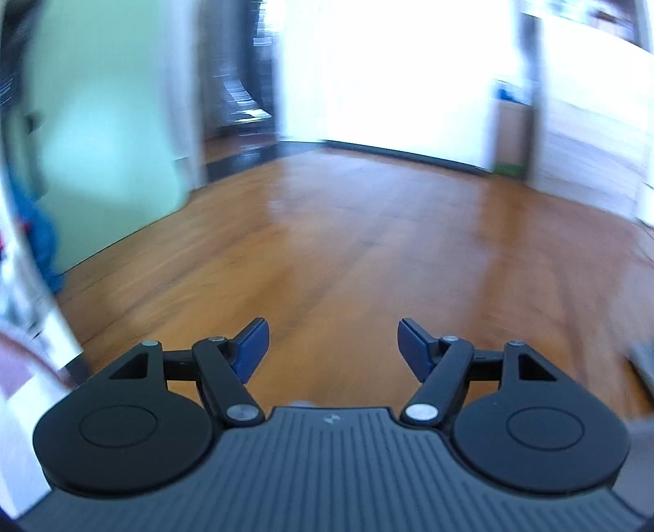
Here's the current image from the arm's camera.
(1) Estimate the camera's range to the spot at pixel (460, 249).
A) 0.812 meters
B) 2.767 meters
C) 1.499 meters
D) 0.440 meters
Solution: D
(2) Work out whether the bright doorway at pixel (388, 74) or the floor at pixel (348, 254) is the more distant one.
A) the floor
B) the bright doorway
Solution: B
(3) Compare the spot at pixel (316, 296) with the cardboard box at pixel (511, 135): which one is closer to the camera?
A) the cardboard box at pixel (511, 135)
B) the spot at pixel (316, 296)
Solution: B
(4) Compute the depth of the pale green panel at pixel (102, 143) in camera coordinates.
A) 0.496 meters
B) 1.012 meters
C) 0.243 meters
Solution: A
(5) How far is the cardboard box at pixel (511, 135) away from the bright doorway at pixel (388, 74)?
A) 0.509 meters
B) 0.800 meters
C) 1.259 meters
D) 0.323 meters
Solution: A
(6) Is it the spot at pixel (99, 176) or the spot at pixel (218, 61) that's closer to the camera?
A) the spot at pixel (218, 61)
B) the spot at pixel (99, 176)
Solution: B
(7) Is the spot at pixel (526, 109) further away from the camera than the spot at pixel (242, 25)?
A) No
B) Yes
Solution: A
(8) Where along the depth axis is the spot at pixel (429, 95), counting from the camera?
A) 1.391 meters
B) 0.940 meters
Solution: B
